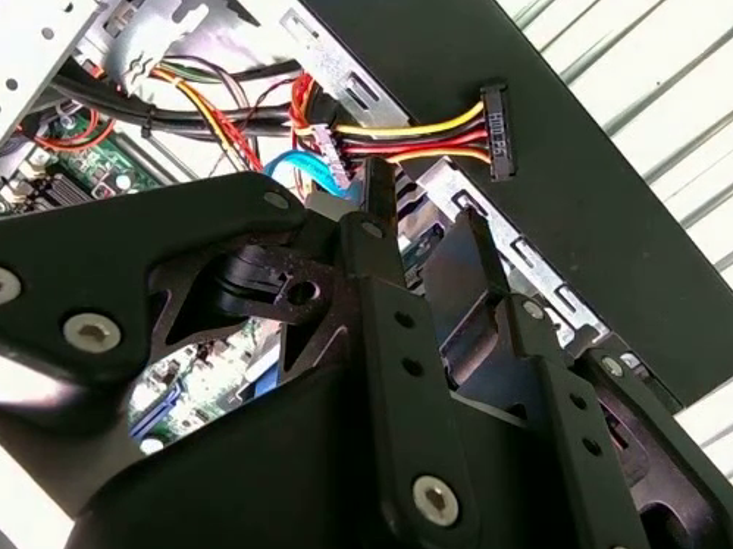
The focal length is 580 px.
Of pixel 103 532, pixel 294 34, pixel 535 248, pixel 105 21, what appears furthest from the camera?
pixel 105 21

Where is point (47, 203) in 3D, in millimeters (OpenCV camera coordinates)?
(-184, -41, 339)

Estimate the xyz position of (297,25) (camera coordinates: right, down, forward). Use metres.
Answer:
(-0.018, -0.066, 0.153)

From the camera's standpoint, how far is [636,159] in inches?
13.07

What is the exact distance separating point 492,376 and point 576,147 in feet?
0.253

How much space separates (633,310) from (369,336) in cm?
12.5

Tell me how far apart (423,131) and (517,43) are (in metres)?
0.033

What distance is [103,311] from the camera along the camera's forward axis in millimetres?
73

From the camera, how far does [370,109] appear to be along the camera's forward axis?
0.531ft

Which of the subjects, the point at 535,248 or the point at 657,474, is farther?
the point at 535,248

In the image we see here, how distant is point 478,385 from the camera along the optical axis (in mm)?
119

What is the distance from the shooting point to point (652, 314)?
0.179 metres

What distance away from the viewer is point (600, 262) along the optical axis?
0.173 m

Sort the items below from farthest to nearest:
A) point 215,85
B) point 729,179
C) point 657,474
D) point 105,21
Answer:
point 729,179 → point 215,85 → point 105,21 → point 657,474

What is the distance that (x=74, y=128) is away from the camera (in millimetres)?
319

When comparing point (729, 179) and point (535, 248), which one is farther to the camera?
point (729, 179)

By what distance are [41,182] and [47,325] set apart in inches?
11.90

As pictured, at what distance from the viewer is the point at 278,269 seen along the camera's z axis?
108 mm

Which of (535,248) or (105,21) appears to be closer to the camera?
(535,248)

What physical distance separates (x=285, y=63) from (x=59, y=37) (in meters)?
0.162

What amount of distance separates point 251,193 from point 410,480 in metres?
0.063

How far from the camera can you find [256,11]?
0.152 m

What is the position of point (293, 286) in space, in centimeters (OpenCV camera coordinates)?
(-1.4, 0.2, 11.3)
